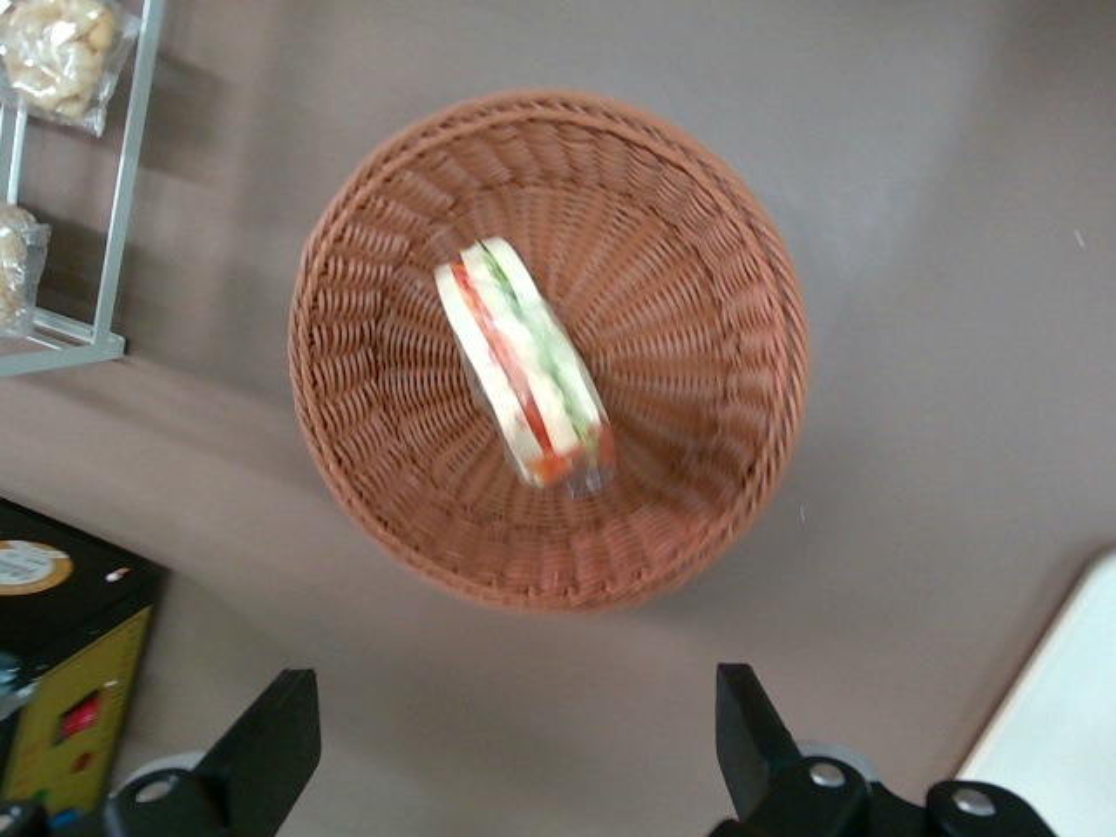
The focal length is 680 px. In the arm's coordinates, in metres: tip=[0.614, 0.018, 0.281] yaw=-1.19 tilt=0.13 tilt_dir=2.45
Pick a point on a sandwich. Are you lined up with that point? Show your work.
Sandwich: pixel (525, 365)
Spot straight below the gripper: (574, 461)
Offset right in the picture: about -0.026 m
Offset up in the picture: about 0.044 m
Picture right, in the arm's axes = (cos(yaw), sin(yaw)) = (cos(-1.19), sin(-1.19)) = (0.372, -0.928)
Picture up, in the arm's axes = (-sin(yaw), cos(yaw)) = (0.928, 0.372)
Move = offset right * picture right + offset up * picture up = -0.026 * (0.372, -0.928) + 0.044 * (0.928, 0.372) = (0.031, 0.040) m
New position = tip + move = (0.614, 0.018) + (0.031, 0.040) = (0.645, 0.058) m
Distance to move = sqrt(0.031^2 + 0.040^2) = 0.051 m
Lined up (within 0.02 m)? 0.051 >= 0.02, so no
